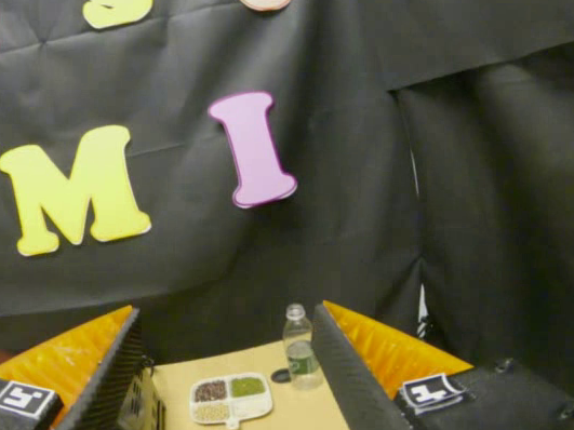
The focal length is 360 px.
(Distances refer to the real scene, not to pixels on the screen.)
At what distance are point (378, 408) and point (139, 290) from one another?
0.82 m

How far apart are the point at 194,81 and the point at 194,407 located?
2.911 feet

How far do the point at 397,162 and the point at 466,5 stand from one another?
549 millimetres

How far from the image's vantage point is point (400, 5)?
79.2cm

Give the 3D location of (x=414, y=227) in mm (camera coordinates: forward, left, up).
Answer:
(1045, -400, -52)

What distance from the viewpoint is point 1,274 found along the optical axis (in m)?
0.65

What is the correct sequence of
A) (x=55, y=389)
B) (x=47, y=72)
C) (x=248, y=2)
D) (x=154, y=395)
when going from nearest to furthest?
(x=55, y=389) < (x=154, y=395) < (x=47, y=72) < (x=248, y=2)

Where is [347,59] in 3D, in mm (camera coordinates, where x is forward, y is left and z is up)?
(968, -204, 524)

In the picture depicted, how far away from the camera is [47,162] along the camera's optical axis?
2.345ft

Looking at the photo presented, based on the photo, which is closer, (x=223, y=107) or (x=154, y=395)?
(x=154, y=395)

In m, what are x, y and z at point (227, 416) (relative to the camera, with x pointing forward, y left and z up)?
(0.554, 0.087, -0.438)

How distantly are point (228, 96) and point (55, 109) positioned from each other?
0.47 meters

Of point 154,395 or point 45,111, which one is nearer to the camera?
point 154,395

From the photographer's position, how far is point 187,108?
2.770ft

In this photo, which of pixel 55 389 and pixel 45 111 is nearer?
pixel 55 389

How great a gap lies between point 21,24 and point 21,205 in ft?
2.02

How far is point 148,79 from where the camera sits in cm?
82.0

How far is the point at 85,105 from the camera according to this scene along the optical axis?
0.76 m

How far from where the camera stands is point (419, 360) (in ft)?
0.37

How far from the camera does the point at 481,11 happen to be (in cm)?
54.7

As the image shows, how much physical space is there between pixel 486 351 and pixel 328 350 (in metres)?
0.93

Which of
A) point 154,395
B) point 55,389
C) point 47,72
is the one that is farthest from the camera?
point 47,72

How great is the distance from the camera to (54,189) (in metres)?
0.72
